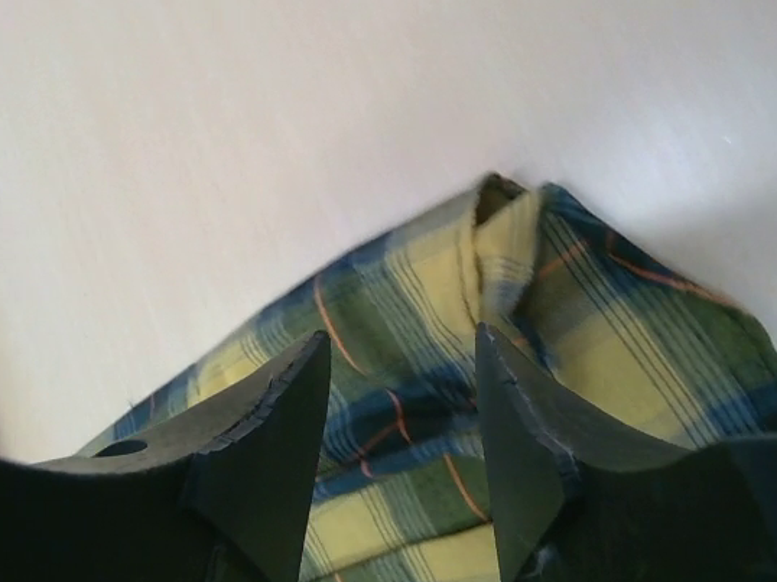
Question: How far are the gripper fingertips from the plaid cloth near (652,345)?
Answer: 10.0 cm.

